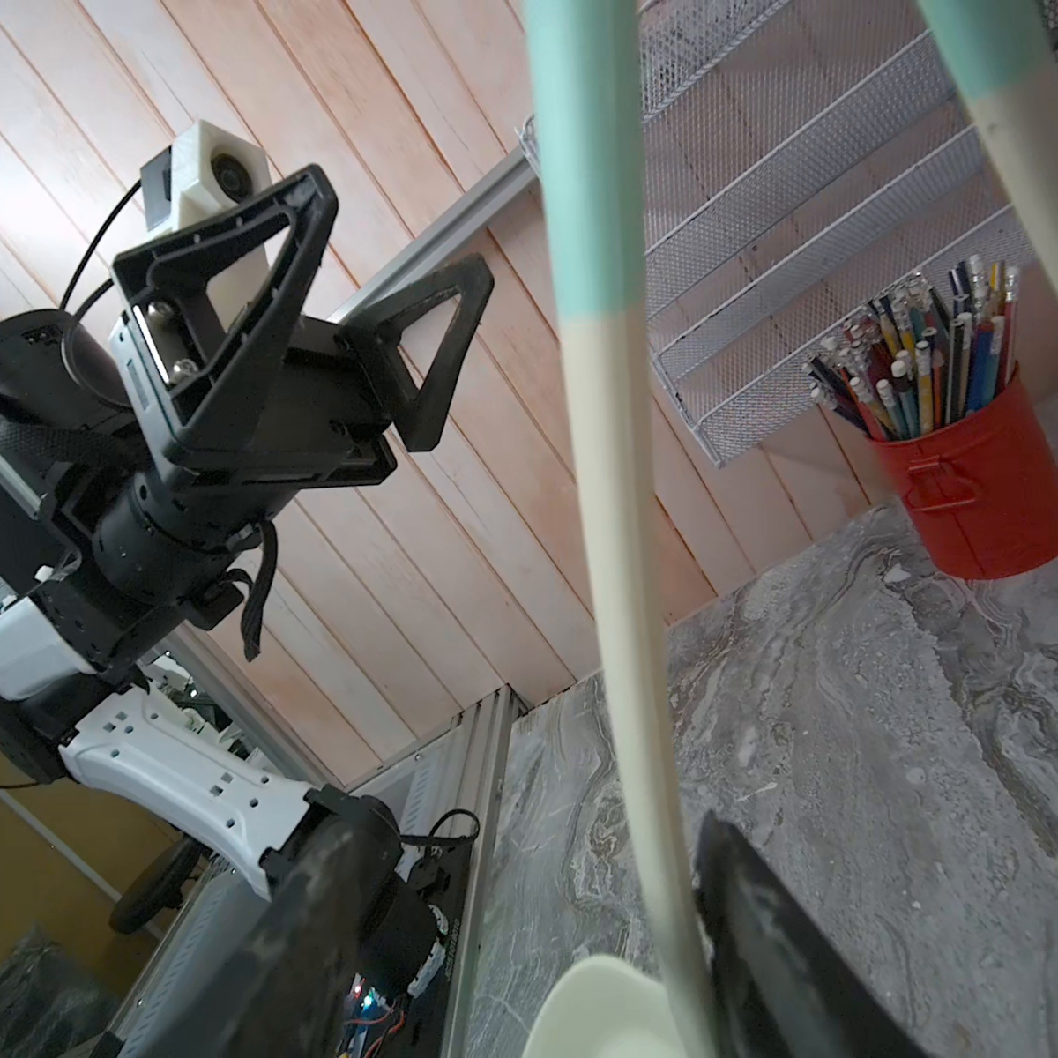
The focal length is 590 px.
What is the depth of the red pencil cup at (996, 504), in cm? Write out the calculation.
True size: about 11.0 cm
Opposite edges: (954, 423), (1031, 569)
Size in the image = sqrt((1031 - 954)^2 + (569 - 423)^2) = 165 px
Depth = focal length * true size / size in the image = 590 * 11.0 / 165 = 39.3 cm
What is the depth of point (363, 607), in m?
0.711
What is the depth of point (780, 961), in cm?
6.8
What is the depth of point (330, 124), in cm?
55.8
